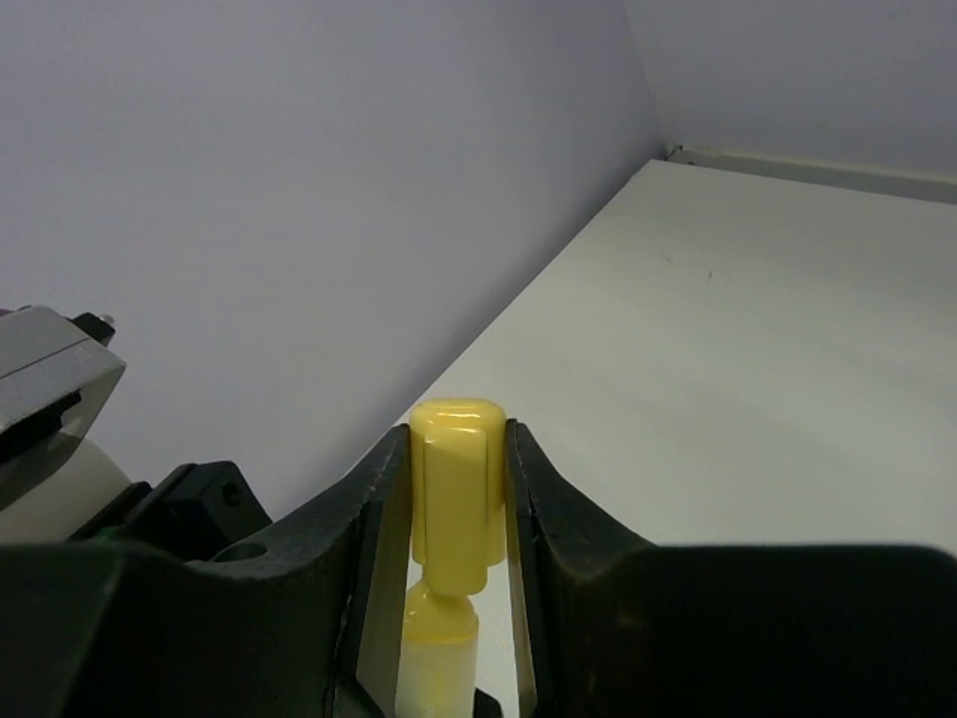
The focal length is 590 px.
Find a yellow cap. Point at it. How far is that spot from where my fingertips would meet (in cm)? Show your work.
Where the fingertips would meet: pixel (460, 439), depth: about 14.9 cm
Yellow cap: pixel (456, 433), depth: about 13.5 cm
Forward = object depth - fingertip depth = 13.5 - 14.9 = -1.4 cm
Right of the fingertips: about 0.0 cm
Down from the fingertips: about -0.3 cm
Total distance = sqrt(forward^2 + right^2 + down^2) = sqrt((-1.4)^2 + 0.0^2 + (-0.3)^2) = 1.4 cm
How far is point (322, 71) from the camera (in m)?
0.486
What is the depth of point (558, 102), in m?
0.623
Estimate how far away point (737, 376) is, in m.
0.474
